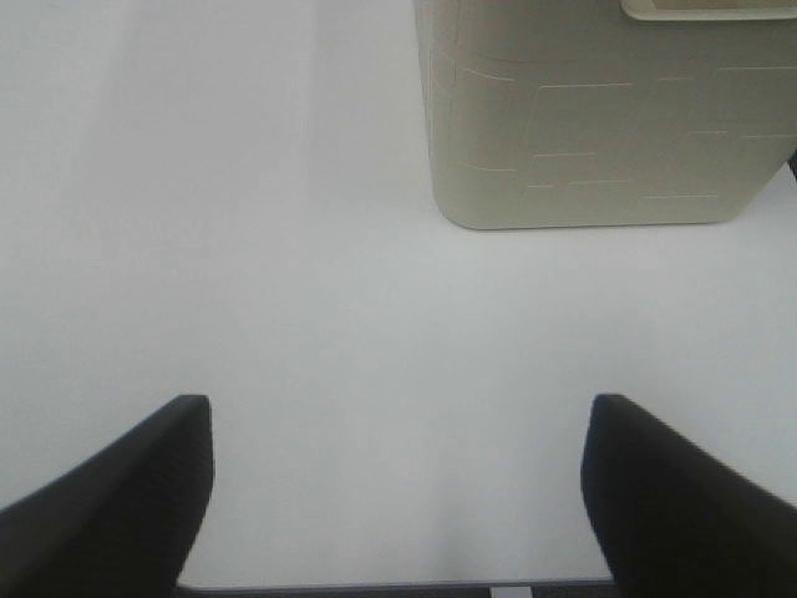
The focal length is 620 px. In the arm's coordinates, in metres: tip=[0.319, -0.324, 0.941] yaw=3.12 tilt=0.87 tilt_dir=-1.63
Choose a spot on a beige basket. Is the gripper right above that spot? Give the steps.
Beige basket: pixel (584, 111)
Spot straight below the gripper: (368, 550)
Offset right in the picture ≈ 0.105 m
Offset up in the picture ≈ 0.196 m
Picture right, in the arm's axes = (cos(yaw), sin(yaw)) = (cos(3.12), sin(3.12)) = (-1.000, 0.022)
Picture up, in the arm's axes = (-sin(yaw), cos(yaw)) = (-0.022, -1.000)
Move = offset right × picture right + offset up × picture up = 0.105 × (-1.000, 0.022) + 0.196 × (-0.022, -1.000) = (-0.109, -0.194) m
Goal = tip + move = (0.319, -0.324) + (-0.109, -0.194) = (0.210, -0.518) m
Distance to move = √((-0.109)² + (-0.194)²) = 0.223 m
Lined up (within 0.02 m)? 0.223 ≥ 0.02, so no
